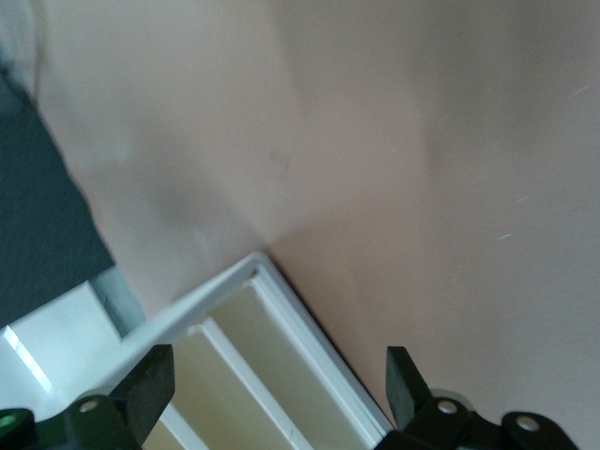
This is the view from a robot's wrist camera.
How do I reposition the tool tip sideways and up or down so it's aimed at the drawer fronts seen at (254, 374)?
left by 0.034 metres, down by 0.083 metres
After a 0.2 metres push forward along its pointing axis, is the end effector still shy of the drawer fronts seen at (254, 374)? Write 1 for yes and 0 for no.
0
